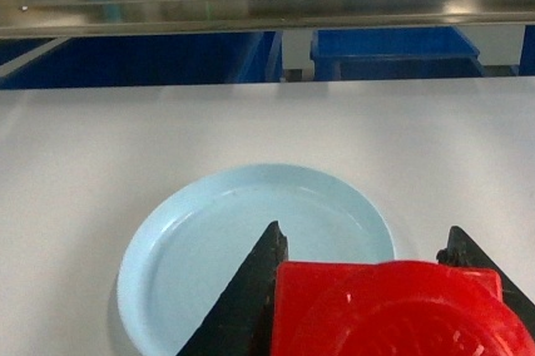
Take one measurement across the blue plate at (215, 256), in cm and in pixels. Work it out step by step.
True size ≈ 18.3 cm
Endpoints: (117, 304), (356, 190)
Size in pixels = √((356 − 117)² + (304 − 190)²) = 265 px
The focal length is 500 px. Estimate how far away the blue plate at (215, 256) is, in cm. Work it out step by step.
Distance = focal length × true size / size in pixels = 500 × 18.3 / 265 = 34.5 cm
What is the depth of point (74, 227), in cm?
38.9
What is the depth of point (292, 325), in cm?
6.7
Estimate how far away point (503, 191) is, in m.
0.41
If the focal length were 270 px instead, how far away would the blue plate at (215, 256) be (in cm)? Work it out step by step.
Distance = focal length × true size / size in pixels = 270 × 18.3 / 265 = 18.6 cm
